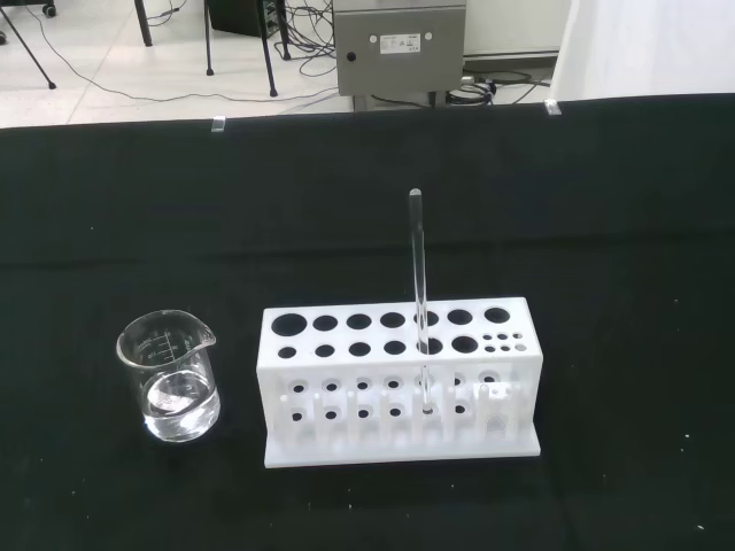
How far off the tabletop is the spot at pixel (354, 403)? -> Measured up from the tabletop, the spot at pixel (354, 403) is at 0.051 m.
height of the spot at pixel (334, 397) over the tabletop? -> Measured up from the tabletop, the spot at pixel (334, 397) is at 0.050 m.
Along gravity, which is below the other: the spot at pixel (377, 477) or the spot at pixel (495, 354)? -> The one that's lower is the spot at pixel (377, 477).
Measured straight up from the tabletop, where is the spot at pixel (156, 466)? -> Measured up from the tabletop, the spot at pixel (156, 466) is at 0.000 m.
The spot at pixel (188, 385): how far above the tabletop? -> Relative to the tabletop, the height of the spot at pixel (188, 385) is 0.059 m.
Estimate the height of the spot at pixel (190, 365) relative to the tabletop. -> The spot at pixel (190, 365) is 0.078 m above the tabletop.
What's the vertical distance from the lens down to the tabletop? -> The lens's height over the tabletop is 0.501 m.
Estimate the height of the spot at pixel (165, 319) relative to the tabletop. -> The spot at pixel (165, 319) is 0.089 m above the tabletop.
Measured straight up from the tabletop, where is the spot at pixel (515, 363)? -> The spot at pixel (515, 363) is 0.082 m above the tabletop.
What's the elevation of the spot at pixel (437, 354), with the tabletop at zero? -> The spot at pixel (437, 354) is 0.090 m above the tabletop.
